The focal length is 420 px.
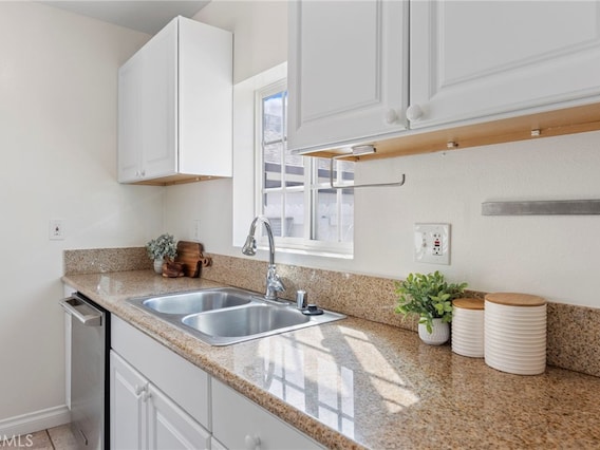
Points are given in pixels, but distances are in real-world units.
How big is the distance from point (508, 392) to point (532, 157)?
0.56m

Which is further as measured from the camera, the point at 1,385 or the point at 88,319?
the point at 1,385

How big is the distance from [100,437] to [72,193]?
4.57ft

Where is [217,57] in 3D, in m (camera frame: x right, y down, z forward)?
(-0.42, -0.84, 2.10)

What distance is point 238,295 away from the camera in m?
1.90

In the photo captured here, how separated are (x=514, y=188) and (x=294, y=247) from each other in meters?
1.09

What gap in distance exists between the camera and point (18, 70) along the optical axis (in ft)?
7.46

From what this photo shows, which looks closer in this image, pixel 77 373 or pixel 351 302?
pixel 351 302

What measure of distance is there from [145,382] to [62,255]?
1374 mm

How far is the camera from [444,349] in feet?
3.75

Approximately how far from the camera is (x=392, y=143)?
1.14 m

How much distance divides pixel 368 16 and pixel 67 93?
208 cm

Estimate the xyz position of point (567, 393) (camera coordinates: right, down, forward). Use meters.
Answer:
(0.54, 0.34, 0.87)

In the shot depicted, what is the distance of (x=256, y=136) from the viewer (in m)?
2.22

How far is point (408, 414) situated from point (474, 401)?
15 cm

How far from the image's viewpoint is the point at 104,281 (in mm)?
2205

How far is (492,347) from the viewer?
3.28ft

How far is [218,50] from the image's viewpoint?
82.6 inches

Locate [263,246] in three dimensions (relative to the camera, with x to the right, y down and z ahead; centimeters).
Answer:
(-19, 11, 211)

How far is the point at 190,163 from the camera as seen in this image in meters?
2.01

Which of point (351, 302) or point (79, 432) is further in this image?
point (79, 432)

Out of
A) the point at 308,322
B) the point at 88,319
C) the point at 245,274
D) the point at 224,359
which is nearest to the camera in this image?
the point at 224,359

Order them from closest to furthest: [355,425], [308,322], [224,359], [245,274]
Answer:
[355,425] < [224,359] < [308,322] < [245,274]
